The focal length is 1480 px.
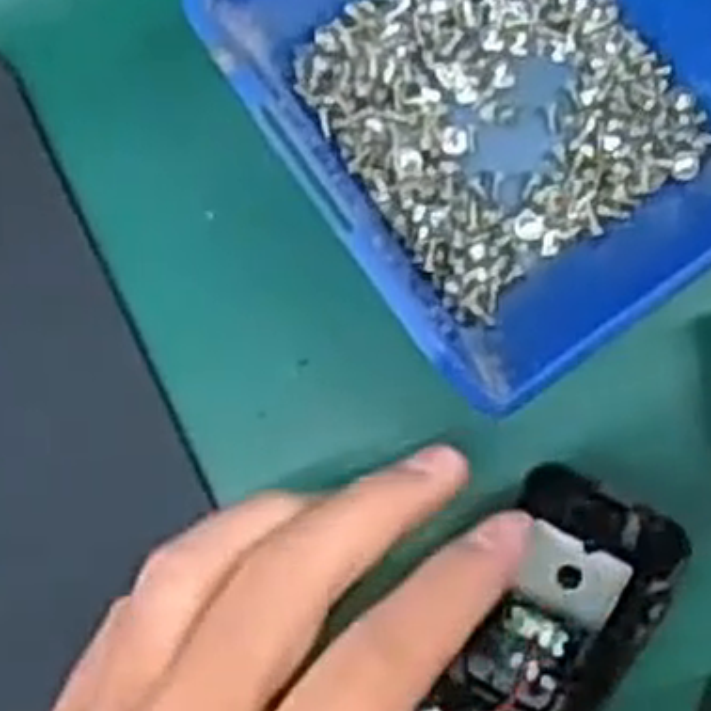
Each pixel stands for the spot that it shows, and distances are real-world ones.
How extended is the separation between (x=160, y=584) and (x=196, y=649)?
17mm

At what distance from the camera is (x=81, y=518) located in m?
0.394

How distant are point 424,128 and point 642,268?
0.223 ft

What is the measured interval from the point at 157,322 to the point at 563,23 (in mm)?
134

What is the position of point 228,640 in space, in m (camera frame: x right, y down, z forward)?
(-0.025, 0.056, 0.295)

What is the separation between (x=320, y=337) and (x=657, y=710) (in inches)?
5.16

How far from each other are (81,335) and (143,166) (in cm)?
4.8

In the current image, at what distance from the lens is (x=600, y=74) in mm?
390

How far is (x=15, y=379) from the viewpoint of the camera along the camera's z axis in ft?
1.299

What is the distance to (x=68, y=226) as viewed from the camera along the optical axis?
39.9 centimetres

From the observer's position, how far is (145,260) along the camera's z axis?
39.9cm

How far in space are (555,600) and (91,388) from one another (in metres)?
0.133

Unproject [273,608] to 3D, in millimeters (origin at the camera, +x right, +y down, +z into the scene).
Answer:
(-16, 51, 298)

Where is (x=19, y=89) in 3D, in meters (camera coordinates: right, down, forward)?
(-0.088, -0.070, 0.399)

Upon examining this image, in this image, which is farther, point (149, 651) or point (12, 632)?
point (12, 632)

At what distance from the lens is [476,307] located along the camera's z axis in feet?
1.256

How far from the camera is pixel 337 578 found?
11.92 inches

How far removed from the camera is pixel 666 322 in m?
0.394

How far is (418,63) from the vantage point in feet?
1.289

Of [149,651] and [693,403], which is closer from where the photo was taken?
[149,651]
